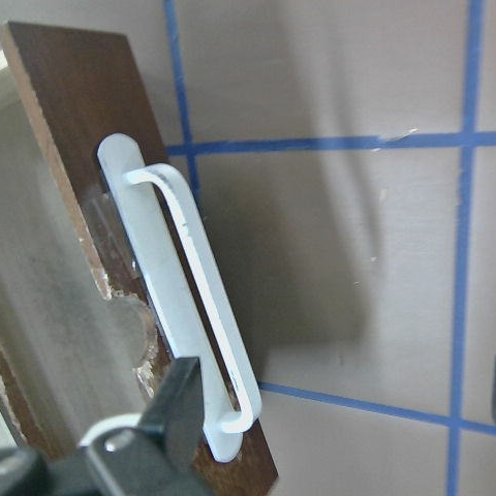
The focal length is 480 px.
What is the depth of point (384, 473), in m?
0.456
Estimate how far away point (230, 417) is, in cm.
28.8
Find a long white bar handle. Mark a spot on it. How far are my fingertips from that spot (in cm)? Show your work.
Where the fingertips would meet: at (346, 363), depth ~ 15.9 cm
Long white bar handle: at (130, 178), depth ~ 25.5 cm
Forward = object depth - fingertip depth = 25.5 - 15.9 = 9.6 cm
Right of the fingertips ~ -10.7 cm
Down from the fingertips ~ -7.4 cm
Straight-line distance = sqrt(forward**2 + right**2 + down**2) = sqrt(9.6**2 + (-10.7)**2 + (-7.4)**2) = 16.2 cm
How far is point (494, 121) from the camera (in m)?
0.318
